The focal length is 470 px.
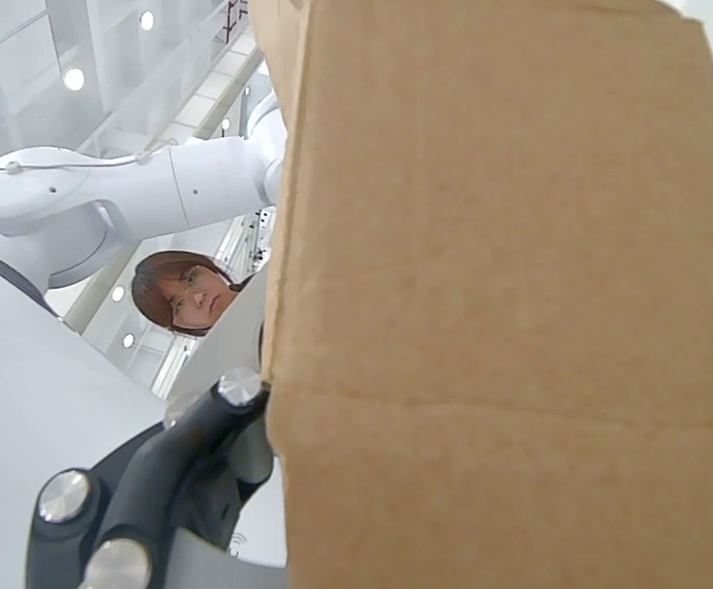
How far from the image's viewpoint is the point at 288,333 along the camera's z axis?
0.201 ft

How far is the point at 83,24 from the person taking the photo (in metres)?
3.932

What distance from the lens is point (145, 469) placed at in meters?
0.067

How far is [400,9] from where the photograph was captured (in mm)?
80

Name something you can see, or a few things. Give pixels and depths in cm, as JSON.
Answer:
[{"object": "carton", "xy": [529, 309], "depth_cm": 6.4}]

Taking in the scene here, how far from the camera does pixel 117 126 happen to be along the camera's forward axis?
4787 millimetres

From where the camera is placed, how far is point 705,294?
68 mm

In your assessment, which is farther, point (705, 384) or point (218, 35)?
point (218, 35)

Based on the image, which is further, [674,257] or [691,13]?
[691,13]

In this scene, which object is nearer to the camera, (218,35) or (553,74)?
(553,74)

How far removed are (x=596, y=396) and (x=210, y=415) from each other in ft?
0.188

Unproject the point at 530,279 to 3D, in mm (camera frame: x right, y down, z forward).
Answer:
(24, -2, 66)

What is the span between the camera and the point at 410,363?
61 millimetres

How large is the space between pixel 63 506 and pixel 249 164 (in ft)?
1.378

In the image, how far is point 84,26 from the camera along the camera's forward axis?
3942 mm

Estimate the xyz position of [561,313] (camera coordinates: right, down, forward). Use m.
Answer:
(0.027, 0.002, 0.064)

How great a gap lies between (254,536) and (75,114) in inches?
208.73

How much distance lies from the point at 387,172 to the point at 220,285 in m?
0.929
